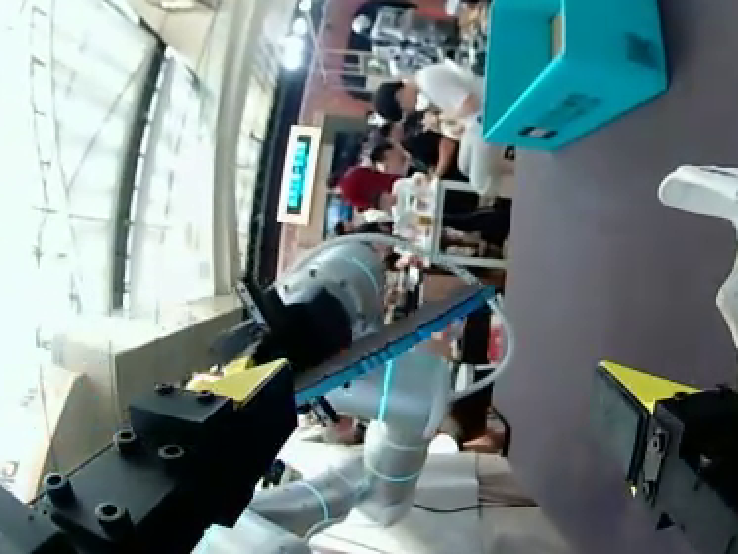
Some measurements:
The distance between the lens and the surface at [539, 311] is 72.7 cm.
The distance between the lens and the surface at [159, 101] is 538.7 cm.
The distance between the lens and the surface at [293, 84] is 611.4 cm.
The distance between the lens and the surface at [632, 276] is 43.1 cm.
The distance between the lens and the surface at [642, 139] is 40.6 cm.
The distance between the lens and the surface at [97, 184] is 481.5 cm.
